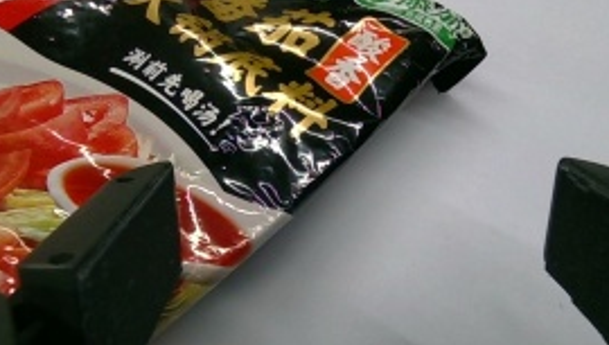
If I'm looking through this camera, how far away is the spot at pixel 62,55 in centimetres?

13.8 cm

How far away from the viewer does the spot at pixel 359,204 sit in centimetres?

15.0 cm

From where this photo was taken, how far away is the spot at pixel 431,170 in centimetres?

16.0 cm

Please report the distance between the lens and the spot at pixel 145,120. (in centimetres)

12.8 cm

What's the camera depth reading for the spot at pixel 470,310 in centimetres?

13.2 cm

